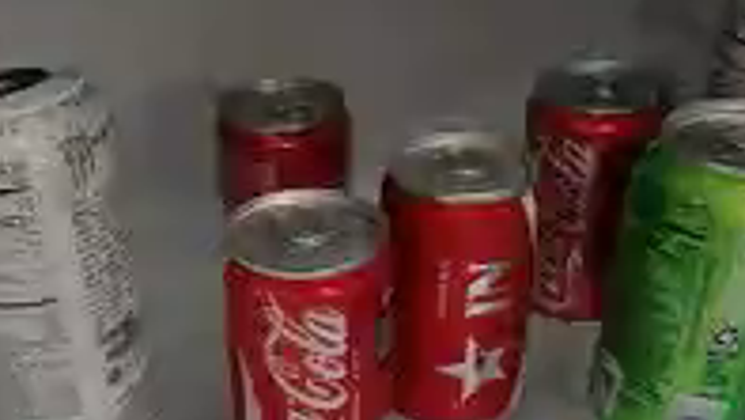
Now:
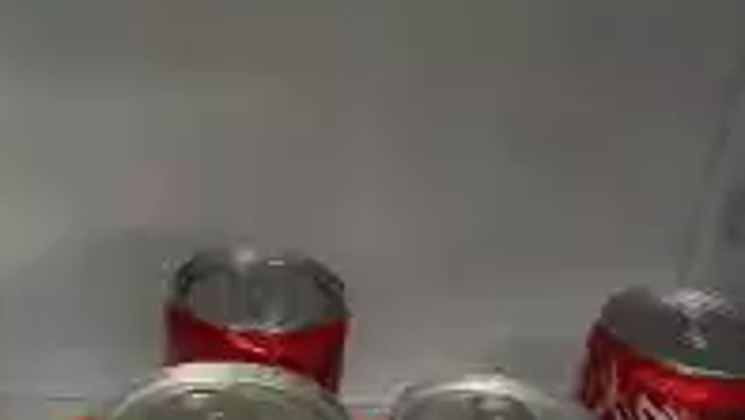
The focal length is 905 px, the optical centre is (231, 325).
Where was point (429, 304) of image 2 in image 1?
[412, 116]
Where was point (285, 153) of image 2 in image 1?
[280, 5]
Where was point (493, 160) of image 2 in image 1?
out of view
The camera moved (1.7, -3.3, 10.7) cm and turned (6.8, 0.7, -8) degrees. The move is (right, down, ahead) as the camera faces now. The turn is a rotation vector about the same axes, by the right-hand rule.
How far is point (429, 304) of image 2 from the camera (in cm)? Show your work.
Match in image 1: (412, 116)
Lens distortion: small
With the camera's turn undone = (412, 116) rotated by (-6.8, -0.7, 8) degrees = (417, 252)
Shift in y = 252 − 304 = -52 px
Pixels from centre = 252 − 325 = -73 px
Depth = (focal length × move down − pixels from centre × move ahead) / shift = (905 × (-3.3) − (-73) × 10.7) / (-52) = (-2986.5 − (-781.1)) / (-52) = -2205.4 / (-52) = 42.4 cm
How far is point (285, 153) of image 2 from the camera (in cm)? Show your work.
Match in image 1: (280, 5)
Lens distortion: small
With the camera's turn undone = (280, 5) rotated by (-6.8, -0.7, 8) degrees = (303, 130)
Shift in y = 130 − 153 = -23 px
Pixels from centre = 130 − 325 = -195 px
Depth = (focal length × move down − pixels from centre × move ahead) / shift = (905 × (-3.3) − (-195) × 10.7) / (-23) = (-2986.5 − (-2086.5)) / (-23) = -900 / (-23) = 39.1 cm
